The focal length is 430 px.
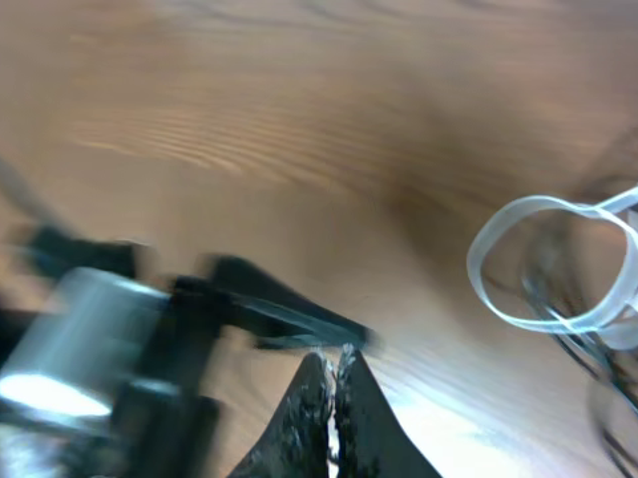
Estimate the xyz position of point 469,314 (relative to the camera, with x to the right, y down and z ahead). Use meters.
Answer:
(0.136, 0.068, 0.389)

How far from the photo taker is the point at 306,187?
1.654 feet

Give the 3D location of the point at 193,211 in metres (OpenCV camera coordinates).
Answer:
(-0.170, -0.037, 0.584)

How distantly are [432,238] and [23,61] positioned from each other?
38.45 inches

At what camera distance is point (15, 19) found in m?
0.974

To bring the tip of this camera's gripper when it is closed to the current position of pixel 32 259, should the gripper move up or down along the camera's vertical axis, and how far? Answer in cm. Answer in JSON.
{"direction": "up", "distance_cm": 2.4}

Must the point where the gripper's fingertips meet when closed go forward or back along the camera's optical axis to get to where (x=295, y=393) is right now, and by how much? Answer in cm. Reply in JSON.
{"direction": "back", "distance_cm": 2.3}

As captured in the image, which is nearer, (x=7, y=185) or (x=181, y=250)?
(x=181, y=250)

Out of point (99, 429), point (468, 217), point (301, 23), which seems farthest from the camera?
point (301, 23)

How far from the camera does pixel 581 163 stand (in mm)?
371

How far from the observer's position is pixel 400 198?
445 mm

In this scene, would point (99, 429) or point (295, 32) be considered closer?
point (99, 429)

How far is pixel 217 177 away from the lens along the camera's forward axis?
1.894 ft

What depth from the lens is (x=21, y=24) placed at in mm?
955

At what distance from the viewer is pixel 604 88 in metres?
0.376

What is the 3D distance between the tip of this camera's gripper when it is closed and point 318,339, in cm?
11.7

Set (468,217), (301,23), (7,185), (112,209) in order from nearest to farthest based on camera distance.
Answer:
(468,217) < (301,23) < (112,209) < (7,185)

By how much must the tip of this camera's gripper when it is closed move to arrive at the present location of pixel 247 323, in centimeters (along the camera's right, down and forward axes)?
(-3.6, 0.8, 12.0)

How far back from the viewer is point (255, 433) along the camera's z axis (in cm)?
46.9

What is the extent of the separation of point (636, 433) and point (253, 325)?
11.93 inches

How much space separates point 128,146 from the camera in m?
0.687

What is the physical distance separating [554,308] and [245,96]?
1.483ft

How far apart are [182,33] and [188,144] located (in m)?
0.203

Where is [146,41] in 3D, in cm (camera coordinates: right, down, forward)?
(-29.1, -33.4, 72.6)

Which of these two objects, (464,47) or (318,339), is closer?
(318,339)

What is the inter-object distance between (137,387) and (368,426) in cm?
14.1

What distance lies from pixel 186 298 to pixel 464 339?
0.908 feet
